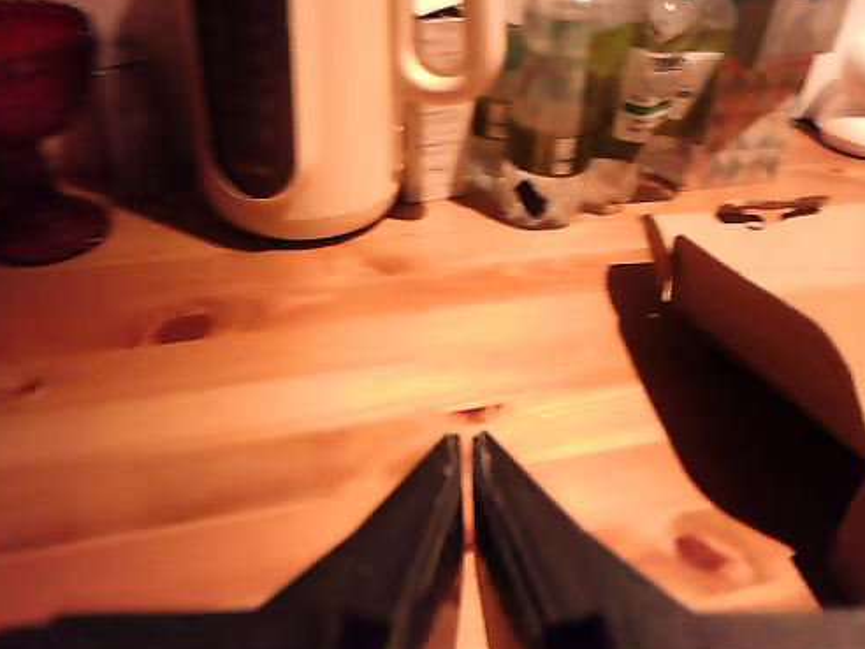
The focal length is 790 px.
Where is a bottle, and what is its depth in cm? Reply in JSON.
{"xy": [547, 118], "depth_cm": 55.8}
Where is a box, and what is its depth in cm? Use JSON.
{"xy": [818, 298], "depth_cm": 53.5}
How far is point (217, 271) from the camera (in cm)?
55.0
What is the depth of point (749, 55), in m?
0.59
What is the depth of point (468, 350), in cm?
49.5
